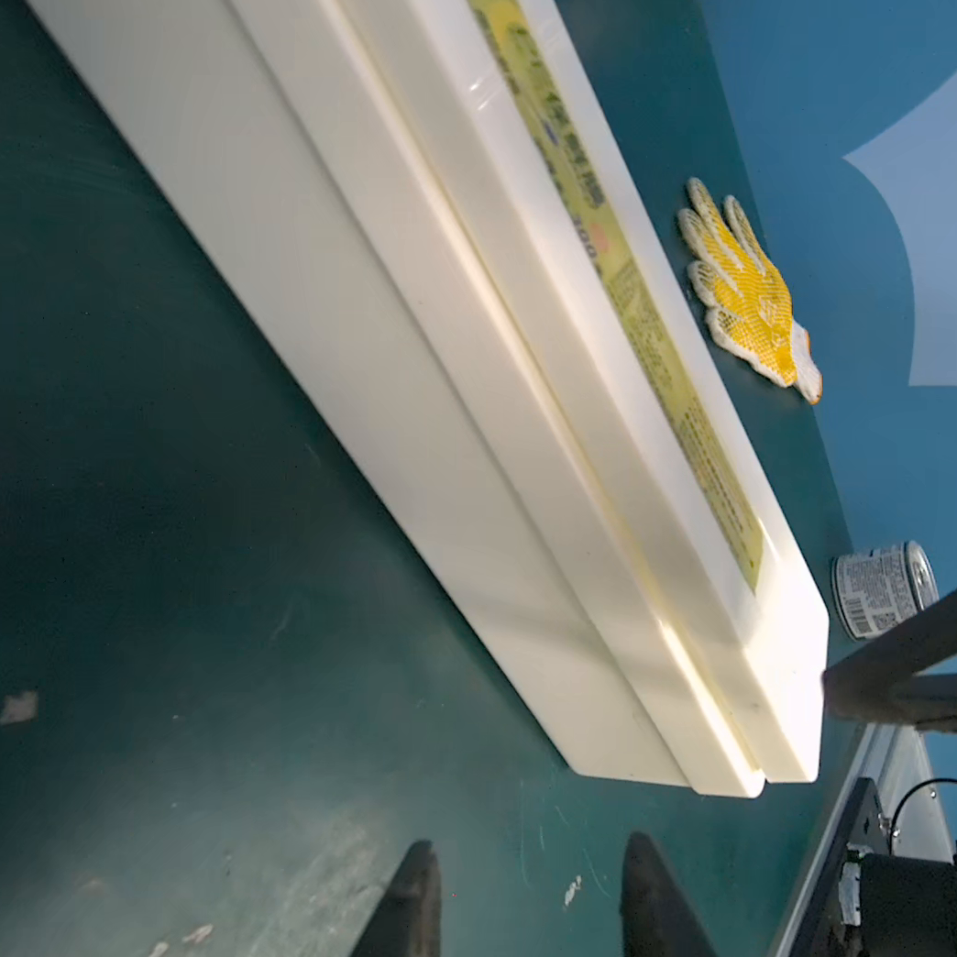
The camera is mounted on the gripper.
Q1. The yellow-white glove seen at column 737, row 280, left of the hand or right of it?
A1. Right, no doubt.

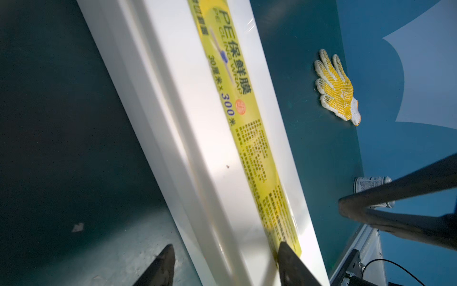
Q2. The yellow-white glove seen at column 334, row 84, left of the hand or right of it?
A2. Right, no doubt.

